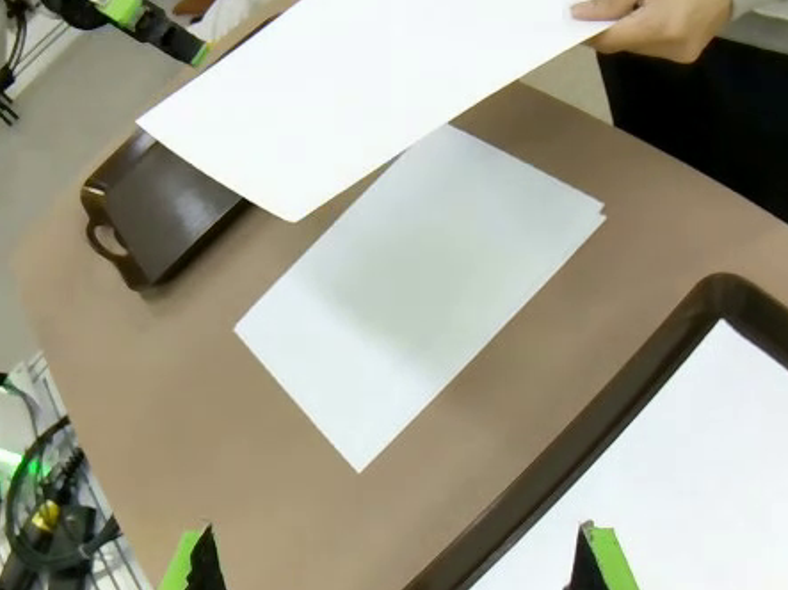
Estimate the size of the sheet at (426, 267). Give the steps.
Physical size ≈ 29.9 cm
Edge pixels: (296, 400), (526, 165)
Size in pixels = sqrt((526 - 296)^2 + (400 - 165)^2) = 329 px
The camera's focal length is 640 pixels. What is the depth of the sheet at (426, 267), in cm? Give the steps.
Distance from the camera = focal length * physical size / size in pixels = 640 * 29.9 / 329 = 58.2 cm
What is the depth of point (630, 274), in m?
0.488
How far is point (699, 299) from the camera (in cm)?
43.2
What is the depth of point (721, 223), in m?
0.476
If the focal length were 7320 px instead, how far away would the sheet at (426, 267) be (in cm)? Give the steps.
Distance from the camera = focal length * physical size / size in pixels = 7320 * 29.9 / 329 = 665.3 cm
